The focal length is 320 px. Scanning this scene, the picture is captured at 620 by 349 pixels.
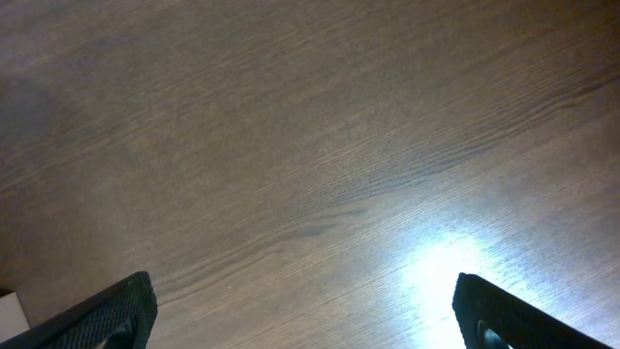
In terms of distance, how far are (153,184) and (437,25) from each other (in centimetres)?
34.8

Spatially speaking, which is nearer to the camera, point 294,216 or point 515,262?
point 294,216

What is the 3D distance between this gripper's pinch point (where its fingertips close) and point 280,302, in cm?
26.5

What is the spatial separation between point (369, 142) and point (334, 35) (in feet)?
0.395

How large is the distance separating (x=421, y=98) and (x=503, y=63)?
104 mm

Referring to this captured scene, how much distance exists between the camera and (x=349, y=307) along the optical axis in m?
0.343

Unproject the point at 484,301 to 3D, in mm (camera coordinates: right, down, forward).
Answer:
(46, 33, 80)

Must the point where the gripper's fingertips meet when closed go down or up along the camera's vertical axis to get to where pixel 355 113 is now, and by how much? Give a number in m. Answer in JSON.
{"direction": "up", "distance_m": 0.099}

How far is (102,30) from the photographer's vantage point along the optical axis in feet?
1.029

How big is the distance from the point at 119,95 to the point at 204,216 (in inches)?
5.92

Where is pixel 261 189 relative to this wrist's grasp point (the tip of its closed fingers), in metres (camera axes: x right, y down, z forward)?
(-0.048, -0.018, 0.237)

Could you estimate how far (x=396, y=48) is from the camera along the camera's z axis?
1.116 feet

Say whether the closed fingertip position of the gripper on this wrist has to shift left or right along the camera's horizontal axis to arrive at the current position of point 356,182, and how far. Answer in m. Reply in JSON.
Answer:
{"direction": "right", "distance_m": 0.053}

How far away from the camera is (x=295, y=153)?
1.095ft

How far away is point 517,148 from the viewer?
0.355m

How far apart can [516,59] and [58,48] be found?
1.599 feet

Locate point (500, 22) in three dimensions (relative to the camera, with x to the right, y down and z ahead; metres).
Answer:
(0.217, -0.169, 0.350)

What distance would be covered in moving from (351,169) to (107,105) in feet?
0.851

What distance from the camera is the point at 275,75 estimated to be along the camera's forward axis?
330 mm

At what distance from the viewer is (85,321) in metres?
0.066

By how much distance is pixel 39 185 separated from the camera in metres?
0.313

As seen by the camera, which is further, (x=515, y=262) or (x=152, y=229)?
(x=515, y=262)

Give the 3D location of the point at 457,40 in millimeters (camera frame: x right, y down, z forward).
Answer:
(167, -147, 346)

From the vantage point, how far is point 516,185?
1.169 feet
